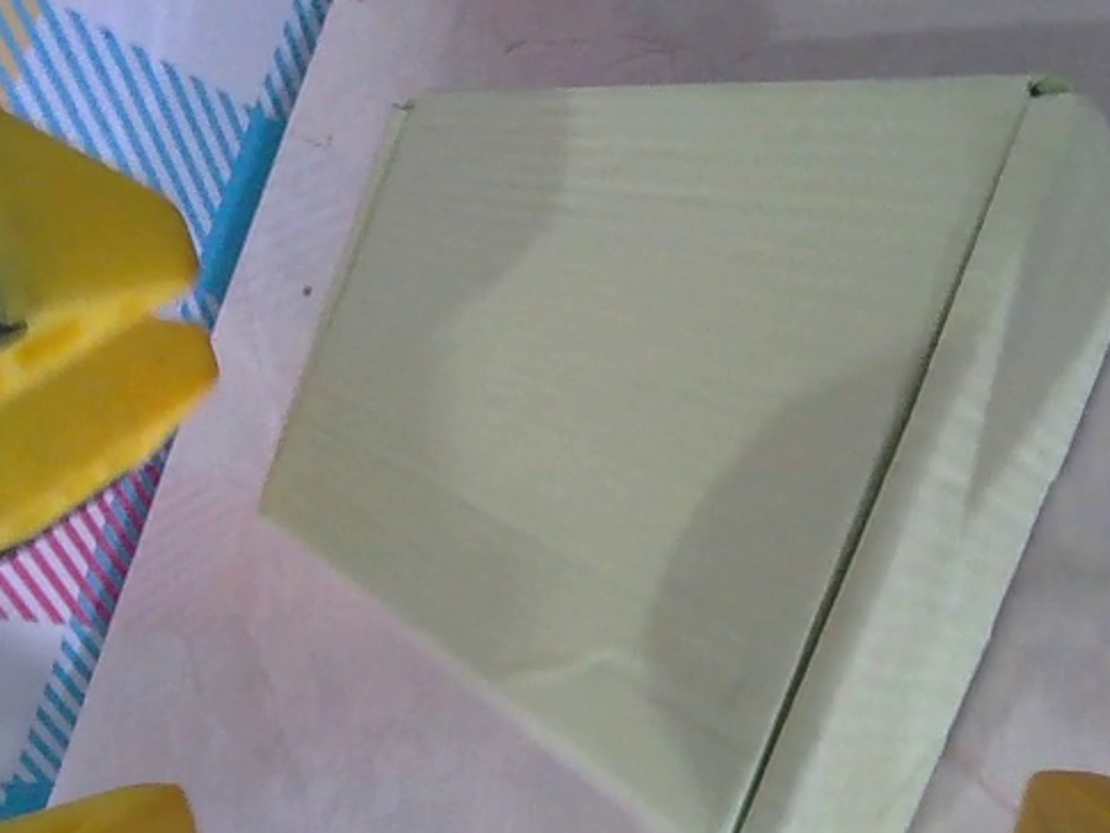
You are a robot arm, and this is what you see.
In this image, the depth of the paper box seen at (699, 383) is roughly 12.9 cm.
In reality, the paper box seen at (699, 383) is 10.3 cm wide.
